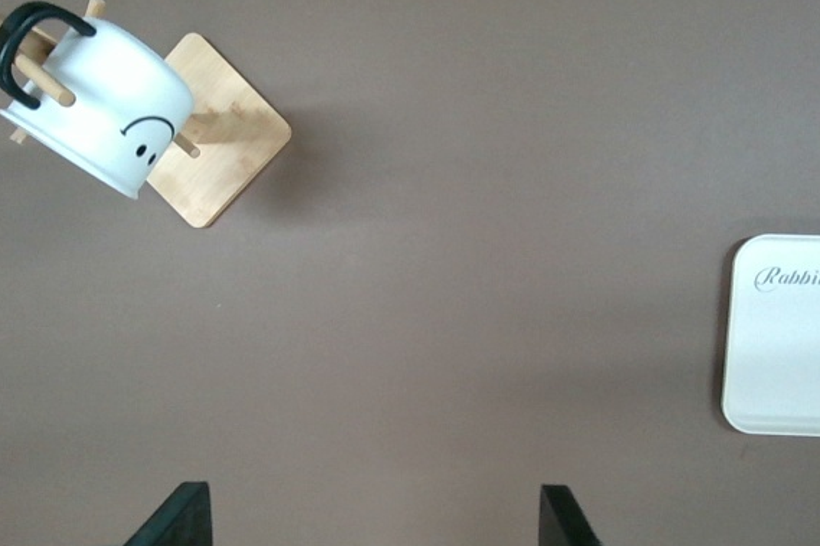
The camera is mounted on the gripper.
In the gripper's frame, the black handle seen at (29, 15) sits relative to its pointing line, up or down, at 21.1 centimeters up.
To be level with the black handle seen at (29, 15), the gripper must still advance 16.7 centimeters.
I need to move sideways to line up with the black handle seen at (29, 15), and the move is 20.5 centimeters left.
